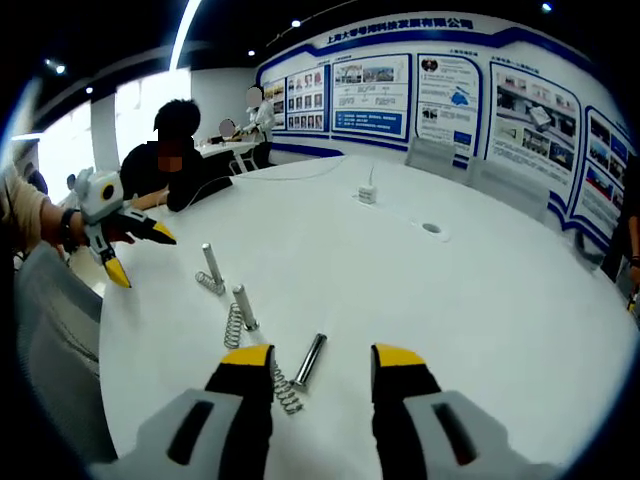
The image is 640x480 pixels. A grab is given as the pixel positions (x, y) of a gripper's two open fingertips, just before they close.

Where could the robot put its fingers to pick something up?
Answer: [[294, 354], [327, 368]]

